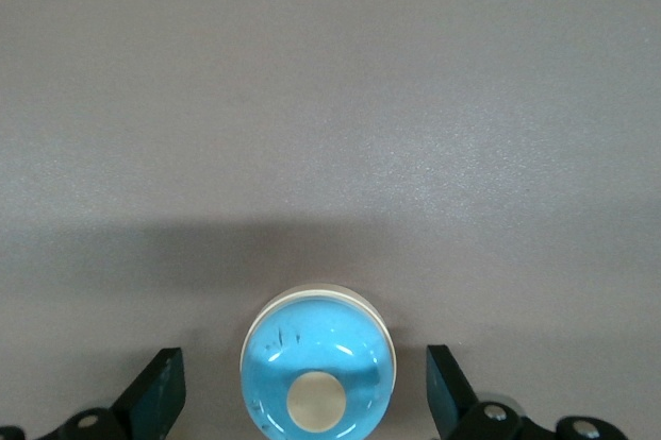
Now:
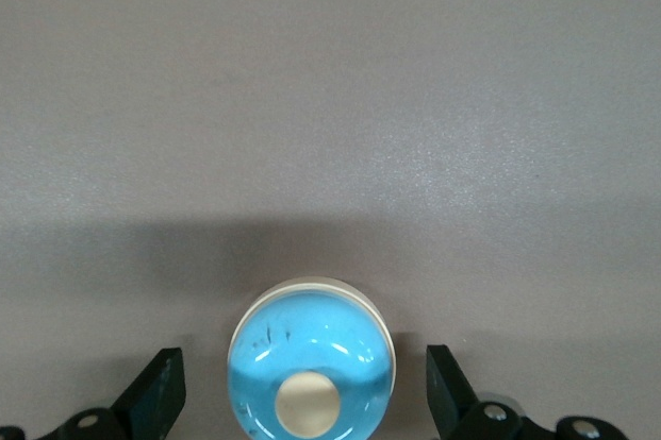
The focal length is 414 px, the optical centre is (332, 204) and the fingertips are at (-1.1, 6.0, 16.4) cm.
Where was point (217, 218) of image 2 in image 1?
[229, 227]
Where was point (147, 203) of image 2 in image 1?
[158, 210]
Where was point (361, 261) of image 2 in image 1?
[364, 269]
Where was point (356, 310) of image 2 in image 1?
[359, 315]
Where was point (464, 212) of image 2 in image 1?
[460, 223]
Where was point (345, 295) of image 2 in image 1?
[349, 301]
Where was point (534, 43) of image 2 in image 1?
[526, 65]
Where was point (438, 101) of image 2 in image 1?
[436, 120]
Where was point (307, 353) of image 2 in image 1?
[315, 354]
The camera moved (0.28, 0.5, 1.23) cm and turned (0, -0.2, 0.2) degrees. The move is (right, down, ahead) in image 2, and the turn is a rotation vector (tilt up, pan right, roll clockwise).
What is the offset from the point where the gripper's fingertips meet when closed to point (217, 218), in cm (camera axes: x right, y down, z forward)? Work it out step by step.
In image 1: (229, 227)
Lens distortion: small
Corrected for the turn = (229, 227) rotated by (0, 0.2, -0.2) degrees = (231, 227)
Parallax in x = 231 - 217 = 14 px
Pixels from centre = 231 - 332 = -101 px
Depth = (focal length * move right - pixels from centre * move ahead) / parallax = (414 * 0.28 - (-101) * 1.23) / 14 = (115.92 - (-124.23)) / 14 = 240.15 / 14 = 17.2 cm
Right of the camera = (x - centre x) * depth / focal length = (217 - 332) * 17.2 / 414 = -4.8 cm
Down from the camera = (y - centre y) * depth / focal length = (218 - 204) * 17.2 / 414 = 0.6 cm
Offset = (right, down, depth) - fingertips = (-4.8, 0.6, 17.2) - (-1.1, 6.0, 16.4) = (-3.7, -5.4, 0.8) cm
Would closing now pinch that exact spot? no
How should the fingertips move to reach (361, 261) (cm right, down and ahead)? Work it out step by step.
In image 1: (364, 269)
Lens distortion: small
Corrected for the turn = (364, 269) rotated by (0, 0.2, -0.2) degrees = (366, 269)
Parallax in y = 269 - 261 = 8 px, too small to triangulate
Depth ≈ 16.6 cm
Right of the camera = (x - centre x) * depth / focal length = (361 - 332) * 16.6 / 414 = 1.2 cm
Down from the camera = (y - centre y) * depth / focal length = (261 - 204) * 16.6 / 414 = 2.3 cm
Offset = (right, down, depth) - fingertips = (1.2, 2.3, 16.6) - (-1.1, 6.0, 16.4) = (2.3, -3.7, 0.2) cm
Would closing now pinch that exact spot? no
